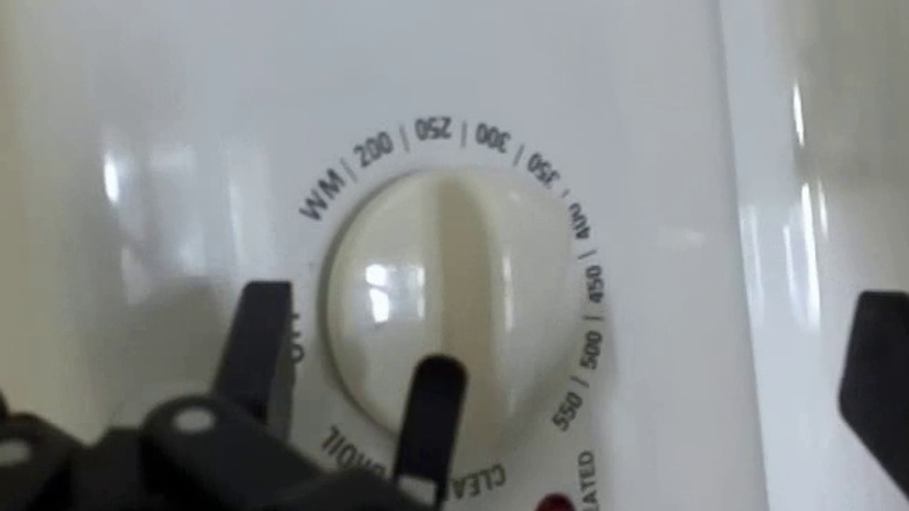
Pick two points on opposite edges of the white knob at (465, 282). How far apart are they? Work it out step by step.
Real size: about 5.3 cm
Endpoints: (384, 425), (523, 181)
Size in pixels = sqrt((523 - 384)^2 + (425 - 181)^2) = 281 px
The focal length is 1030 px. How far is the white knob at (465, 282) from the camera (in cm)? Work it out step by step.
Distance = focal length * real size / size in pixels = 1030 * 5.3 / 281 = 19.4 cm
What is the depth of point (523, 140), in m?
0.20
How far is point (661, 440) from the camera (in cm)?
20.9
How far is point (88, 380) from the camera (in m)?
0.16
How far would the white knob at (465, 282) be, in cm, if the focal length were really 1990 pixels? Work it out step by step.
Distance = focal length * real size / size in pixels = 1990 * 5.3 / 281 = 37.5 cm
